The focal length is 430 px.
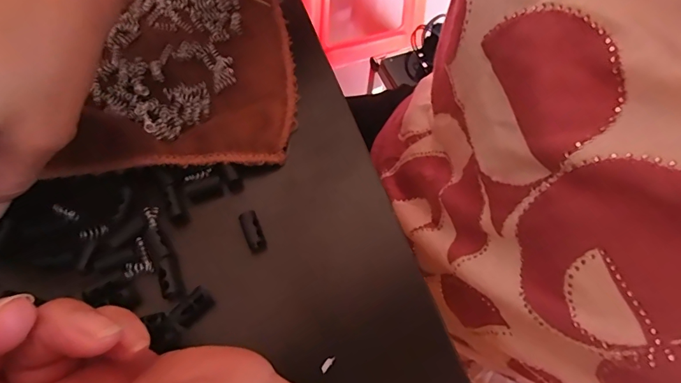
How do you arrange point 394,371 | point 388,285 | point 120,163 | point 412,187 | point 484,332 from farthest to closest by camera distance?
point 388,285
point 394,371
point 412,187
point 484,332
point 120,163

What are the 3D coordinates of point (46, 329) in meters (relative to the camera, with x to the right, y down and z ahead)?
(-0.096, 0.045, 0.141)

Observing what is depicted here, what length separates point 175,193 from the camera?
22.5cm

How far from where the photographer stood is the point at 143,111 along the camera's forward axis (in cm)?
24.6

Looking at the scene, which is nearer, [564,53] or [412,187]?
[564,53]

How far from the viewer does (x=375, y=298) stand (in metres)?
0.40

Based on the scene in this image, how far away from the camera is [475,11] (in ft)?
0.71

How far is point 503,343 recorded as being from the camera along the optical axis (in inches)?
9.66

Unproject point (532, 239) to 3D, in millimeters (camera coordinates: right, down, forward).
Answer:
(88, 22, 197)

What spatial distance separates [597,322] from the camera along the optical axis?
0.17 metres

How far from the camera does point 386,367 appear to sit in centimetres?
36.5

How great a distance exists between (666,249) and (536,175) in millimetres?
58

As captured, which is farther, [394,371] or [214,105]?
[394,371]

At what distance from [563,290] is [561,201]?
0.04 m

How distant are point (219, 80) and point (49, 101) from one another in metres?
0.10

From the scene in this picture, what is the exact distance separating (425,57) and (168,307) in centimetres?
76.7

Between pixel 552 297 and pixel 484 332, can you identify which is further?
pixel 484 332

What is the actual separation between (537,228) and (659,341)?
6.1cm

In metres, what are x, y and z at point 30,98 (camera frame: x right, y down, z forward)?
(-0.121, -0.036, 0.169)

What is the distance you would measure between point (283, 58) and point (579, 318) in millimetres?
215

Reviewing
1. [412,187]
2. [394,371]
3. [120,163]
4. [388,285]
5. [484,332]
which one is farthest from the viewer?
[388,285]

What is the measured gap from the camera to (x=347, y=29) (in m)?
1.49

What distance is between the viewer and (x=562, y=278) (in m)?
0.18
